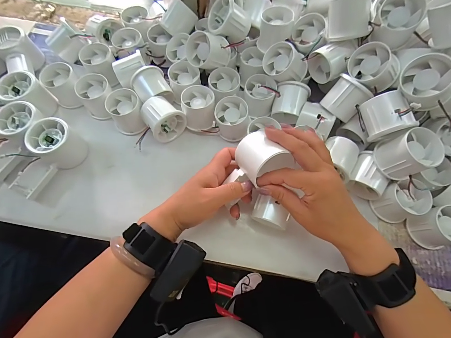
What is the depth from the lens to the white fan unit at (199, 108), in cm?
38.6
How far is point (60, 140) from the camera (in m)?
0.33
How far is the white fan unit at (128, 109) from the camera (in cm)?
38.3
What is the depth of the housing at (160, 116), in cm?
37.7
